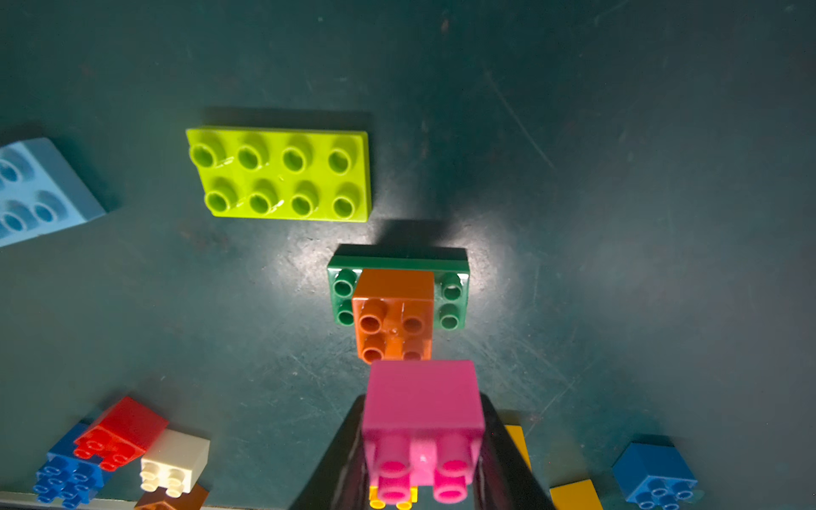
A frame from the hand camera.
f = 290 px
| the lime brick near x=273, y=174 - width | 3 cm |
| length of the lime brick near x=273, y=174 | 7 cm |
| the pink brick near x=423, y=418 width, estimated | 3 cm |
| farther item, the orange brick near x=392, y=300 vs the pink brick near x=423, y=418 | the orange brick |
